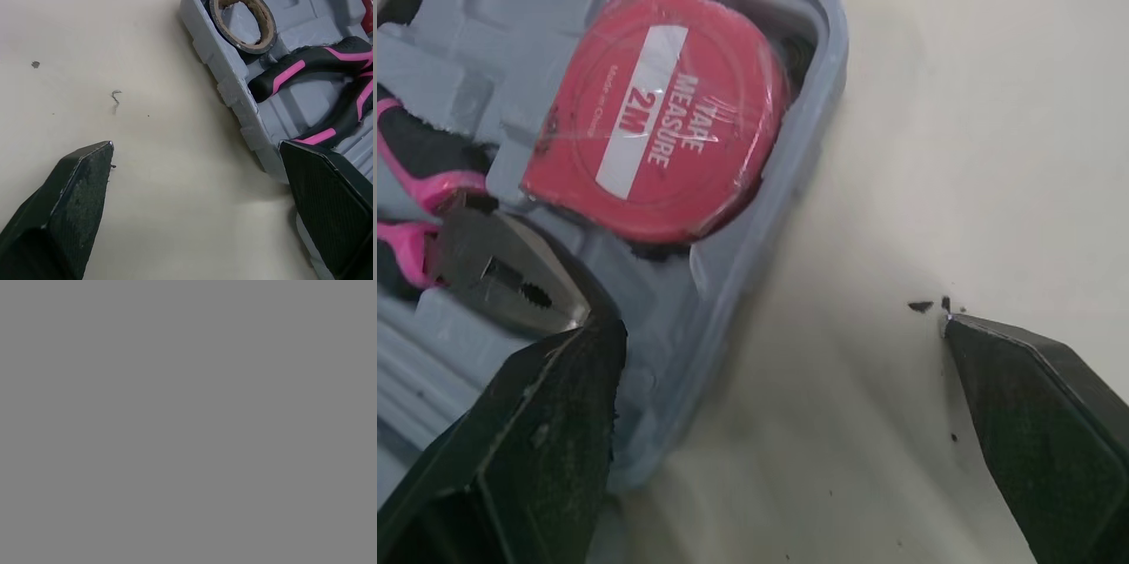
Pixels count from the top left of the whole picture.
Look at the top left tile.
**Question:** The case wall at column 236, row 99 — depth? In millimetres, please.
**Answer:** About 116 mm.

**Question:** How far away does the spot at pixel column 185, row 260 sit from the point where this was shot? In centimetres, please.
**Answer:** I'd estimate 10.6 cm.

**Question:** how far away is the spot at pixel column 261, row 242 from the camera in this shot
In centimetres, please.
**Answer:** It's 11.6 cm away.

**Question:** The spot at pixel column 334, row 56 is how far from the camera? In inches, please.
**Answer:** It's 5.4 in away.

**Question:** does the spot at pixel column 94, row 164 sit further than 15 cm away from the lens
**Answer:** No

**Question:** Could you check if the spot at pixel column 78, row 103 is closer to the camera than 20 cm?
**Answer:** Yes

